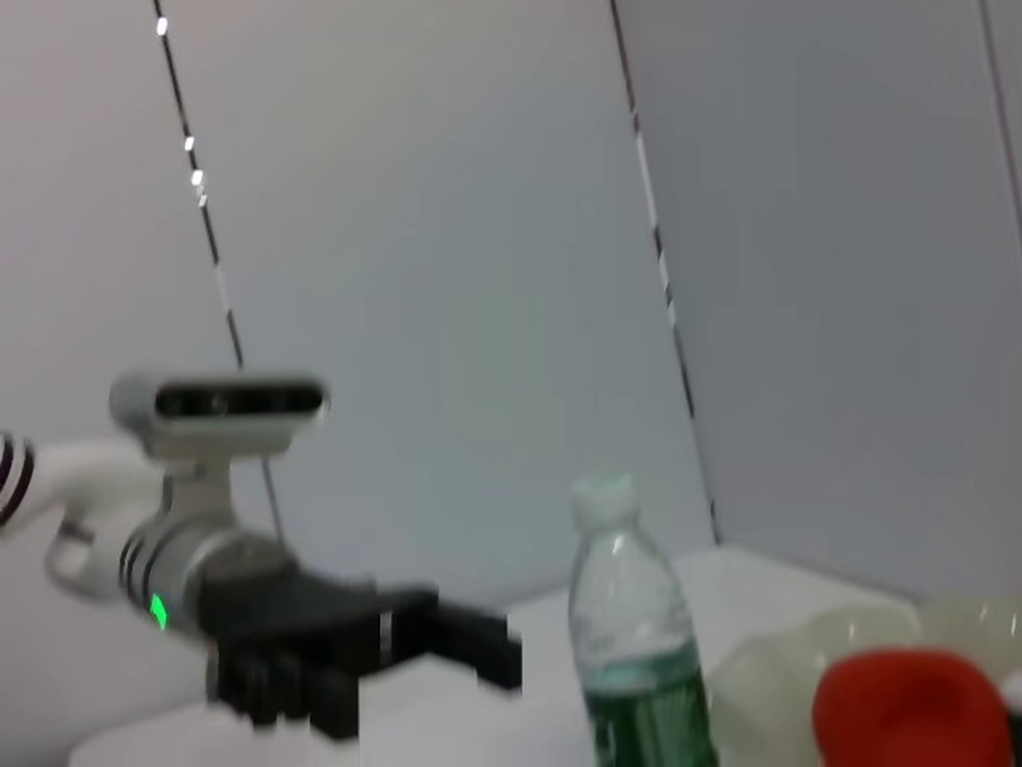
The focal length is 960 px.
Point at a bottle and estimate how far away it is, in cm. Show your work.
Location: (633, 638)
Edge pixels: (572, 635), (689, 615)
Size in pixels = sqrt((689 - 572)^2 + (635 - 615)^2) = 119 px
Actual size ≈ 5.6 cm
Distance from the camera = focal length * actual size / size in pixels = 960 * 5.6 / 119 = 45.2 cm
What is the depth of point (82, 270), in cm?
78.9
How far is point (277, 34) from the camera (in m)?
0.827
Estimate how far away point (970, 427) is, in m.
0.634
